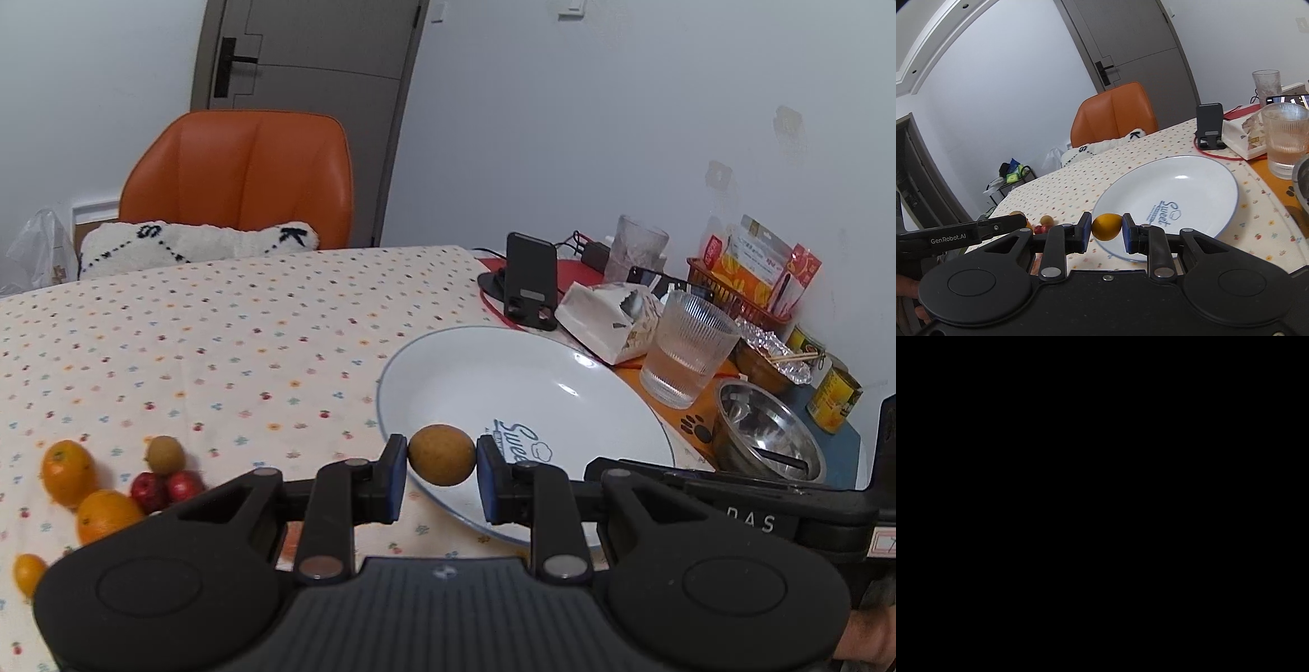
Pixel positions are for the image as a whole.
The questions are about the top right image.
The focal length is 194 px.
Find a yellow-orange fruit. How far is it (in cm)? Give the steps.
Position in the image: (1106, 226)
Endpoints: (1106, 213), (1106, 241)
Size in pixels = 241 - 213 = 28 px
True size ≈ 1.9 cm
Depth = focal length * true size / size in pixels = 194 * 1.9 / 28 = 13.2 cm
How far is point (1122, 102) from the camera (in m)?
0.826
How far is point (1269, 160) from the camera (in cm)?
22.9
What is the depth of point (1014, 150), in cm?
193.9
